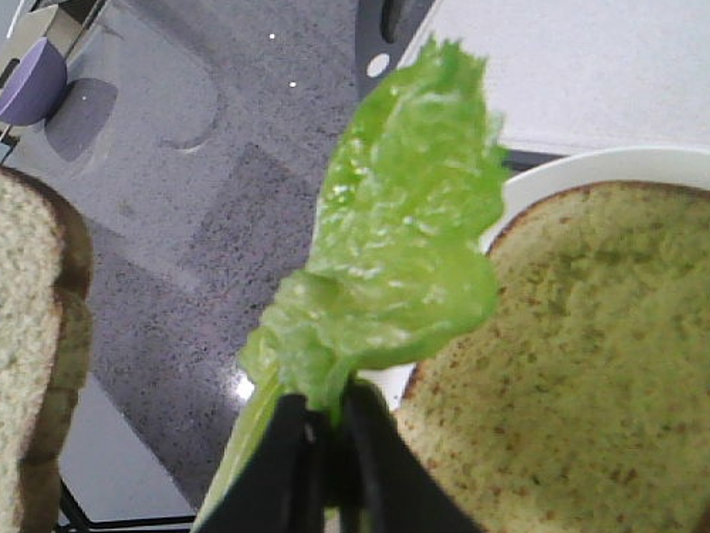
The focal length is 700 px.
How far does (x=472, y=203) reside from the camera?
122 millimetres

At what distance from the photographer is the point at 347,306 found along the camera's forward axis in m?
0.12

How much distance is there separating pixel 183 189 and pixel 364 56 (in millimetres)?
184

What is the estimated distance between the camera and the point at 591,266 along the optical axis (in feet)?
0.71

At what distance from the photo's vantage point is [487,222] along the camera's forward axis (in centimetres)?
12.2

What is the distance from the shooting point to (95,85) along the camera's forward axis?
0.84 metres

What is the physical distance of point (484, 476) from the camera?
0.21 metres

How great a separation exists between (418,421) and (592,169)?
0.322 ft

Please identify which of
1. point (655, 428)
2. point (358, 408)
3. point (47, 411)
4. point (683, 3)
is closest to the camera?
point (358, 408)

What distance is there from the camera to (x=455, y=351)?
0.24 m

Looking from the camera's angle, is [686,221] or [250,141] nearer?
[686,221]

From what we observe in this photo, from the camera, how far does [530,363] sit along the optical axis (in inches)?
8.45

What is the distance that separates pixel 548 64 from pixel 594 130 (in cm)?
5.0

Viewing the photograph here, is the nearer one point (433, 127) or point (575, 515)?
point (433, 127)

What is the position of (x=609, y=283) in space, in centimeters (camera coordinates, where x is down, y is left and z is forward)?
(0.5, -7.4, 20.9)

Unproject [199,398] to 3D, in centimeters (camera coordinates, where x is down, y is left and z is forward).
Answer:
(7.1, 8.4, 37.5)

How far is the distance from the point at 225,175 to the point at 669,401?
0.36 metres

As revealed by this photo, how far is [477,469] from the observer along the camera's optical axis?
211mm

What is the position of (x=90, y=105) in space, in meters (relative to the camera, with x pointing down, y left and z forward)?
(-0.189, 0.313, 0.810)

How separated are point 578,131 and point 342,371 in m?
0.19

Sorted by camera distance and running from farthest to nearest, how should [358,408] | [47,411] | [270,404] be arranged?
1. [47,411]
2. [270,404]
3. [358,408]
